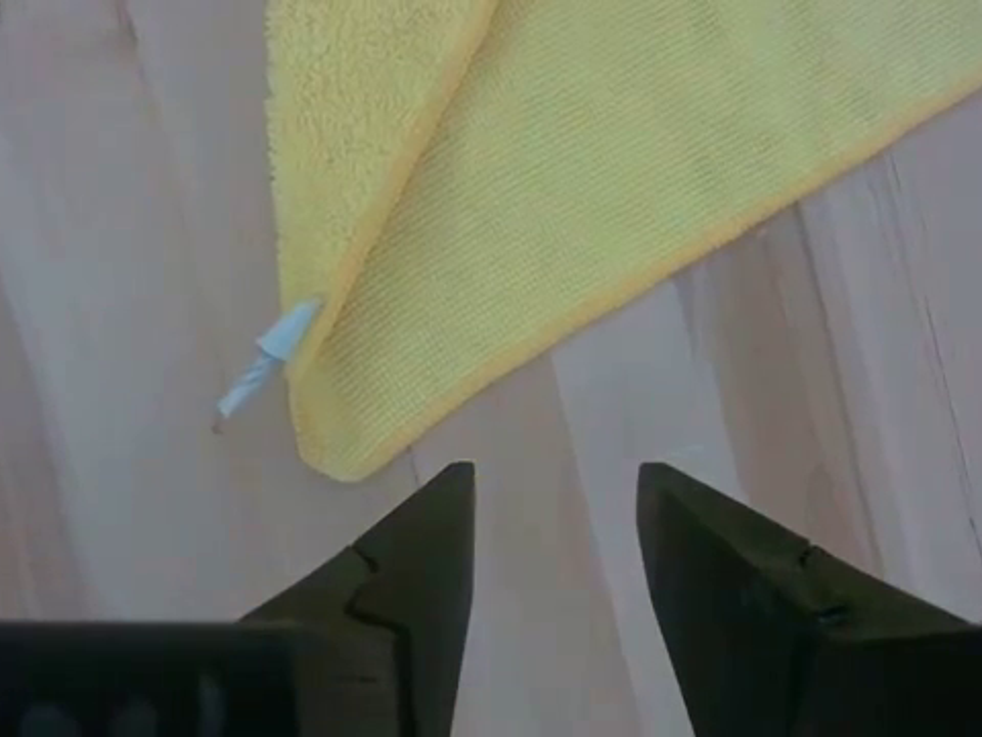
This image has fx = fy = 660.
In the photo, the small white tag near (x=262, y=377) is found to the left of the gripper.
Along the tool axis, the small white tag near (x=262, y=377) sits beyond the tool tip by 0.07 meters.
